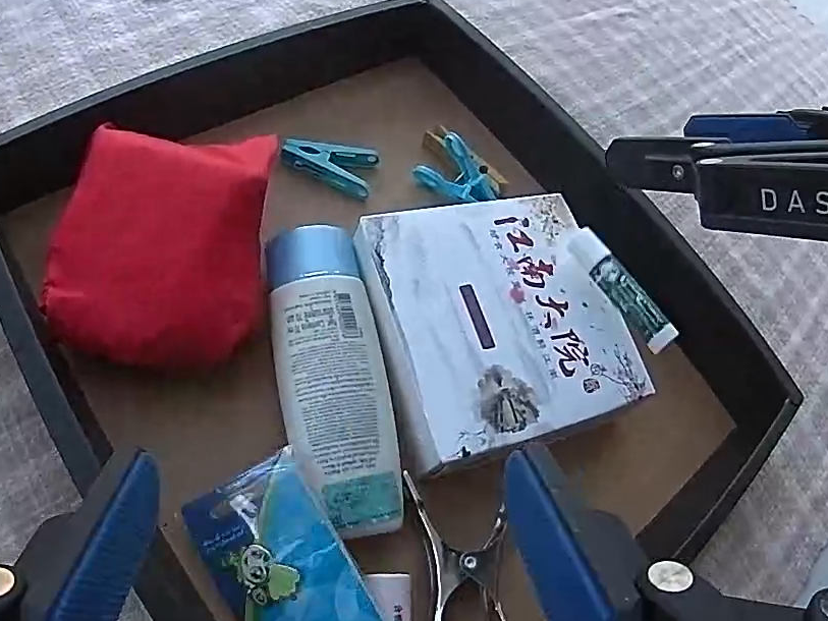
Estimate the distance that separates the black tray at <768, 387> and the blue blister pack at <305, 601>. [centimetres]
~26.8cm
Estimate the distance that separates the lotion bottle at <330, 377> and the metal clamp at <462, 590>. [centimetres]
~11.0cm
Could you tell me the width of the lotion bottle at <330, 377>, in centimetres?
~4.7cm
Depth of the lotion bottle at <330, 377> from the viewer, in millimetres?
~260mm
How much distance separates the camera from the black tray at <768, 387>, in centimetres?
~28.4cm
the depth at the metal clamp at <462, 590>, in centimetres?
~24.2cm
